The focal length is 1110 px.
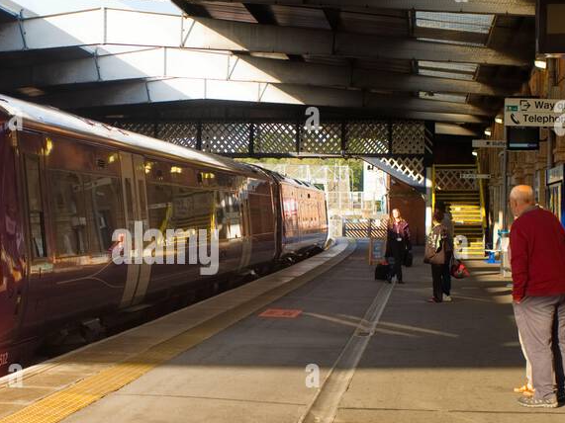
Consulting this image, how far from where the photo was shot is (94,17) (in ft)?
82.6

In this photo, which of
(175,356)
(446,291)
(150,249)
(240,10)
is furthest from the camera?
(240,10)

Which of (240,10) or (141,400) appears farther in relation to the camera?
(240,10)

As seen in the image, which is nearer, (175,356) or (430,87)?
(175,356)

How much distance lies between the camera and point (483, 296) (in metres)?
20.5

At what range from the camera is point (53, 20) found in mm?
25648

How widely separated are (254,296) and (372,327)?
4.92 meters

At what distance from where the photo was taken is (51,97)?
118 feet

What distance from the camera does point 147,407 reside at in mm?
8228

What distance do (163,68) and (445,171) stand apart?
16750 millimetres

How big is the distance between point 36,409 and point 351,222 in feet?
222

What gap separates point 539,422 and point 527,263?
1280mm

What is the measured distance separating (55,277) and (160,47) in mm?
18020

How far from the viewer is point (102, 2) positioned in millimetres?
24948

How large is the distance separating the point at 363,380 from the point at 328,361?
3.99 ft

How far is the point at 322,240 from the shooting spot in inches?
1744

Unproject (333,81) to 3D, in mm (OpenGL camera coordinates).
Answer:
(1383, 3558, -31282)

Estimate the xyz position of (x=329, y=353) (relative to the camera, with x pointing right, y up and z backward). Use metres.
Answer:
(0.49, -1.51, -11.87)

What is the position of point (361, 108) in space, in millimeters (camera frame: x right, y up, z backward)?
(2552, 3358, -37268)

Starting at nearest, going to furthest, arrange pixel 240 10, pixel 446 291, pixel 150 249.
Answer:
pixel 150 249
pixel 446 291
pixel 240 10

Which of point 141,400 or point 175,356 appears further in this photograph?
point 175,356

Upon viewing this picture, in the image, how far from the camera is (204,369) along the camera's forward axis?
10275 mm

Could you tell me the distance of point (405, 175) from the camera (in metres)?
49.1
